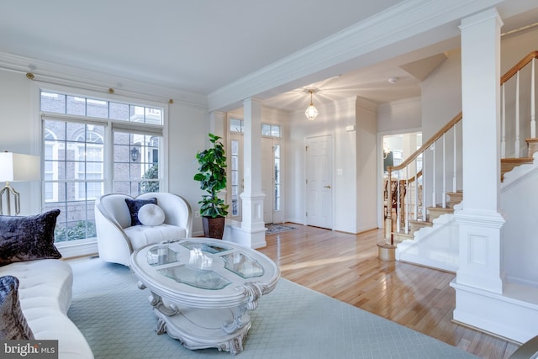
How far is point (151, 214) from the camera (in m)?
3.574
